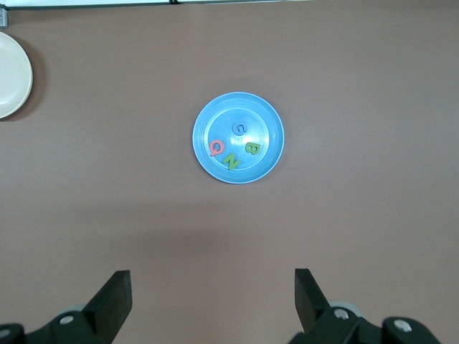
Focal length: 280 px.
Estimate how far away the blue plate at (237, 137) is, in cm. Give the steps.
True size ≈ 19.9 cm
Edges: (192, 137), (284, 137)
Size in pixels = 284 − 192 = 92 px
Depth = focal length × true size ÷ size in pixels = 280 × 19.9 ÷ 92 = 60.6 cm
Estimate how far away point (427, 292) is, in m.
0.618
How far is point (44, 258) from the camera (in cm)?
64.4
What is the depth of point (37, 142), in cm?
63.8
